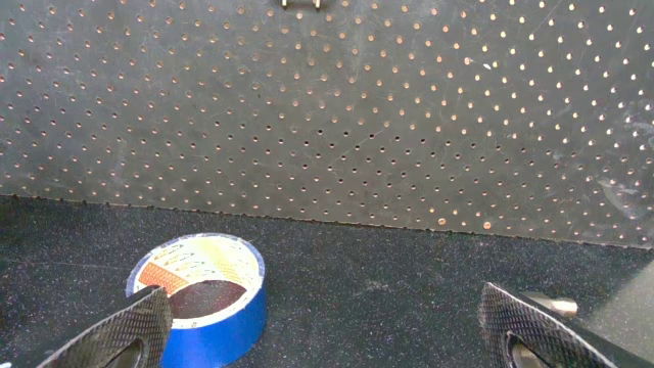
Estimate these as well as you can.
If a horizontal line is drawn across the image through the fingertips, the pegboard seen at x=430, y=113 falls above it.
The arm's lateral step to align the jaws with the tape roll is 113mm to the left.
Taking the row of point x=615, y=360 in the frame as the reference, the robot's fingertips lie above it.
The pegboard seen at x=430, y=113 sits 263mm from the gripper's fingertips.
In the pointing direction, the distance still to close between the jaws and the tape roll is 128mm.
